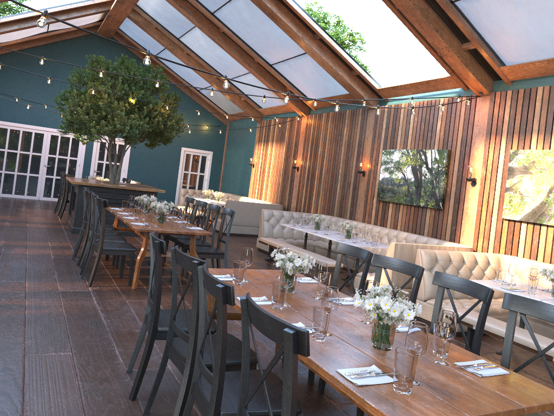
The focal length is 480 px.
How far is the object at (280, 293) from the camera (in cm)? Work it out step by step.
Edge pixels: (280, 280), (277, 309)
Physical size ≈ 17.2 cm
Apparent size = √((280 - 277)² + (309 - 280)²) = 29 px
Depth = focal length · physical size / apparent size = 480 · 17.2 / 29 = 284.7 cm
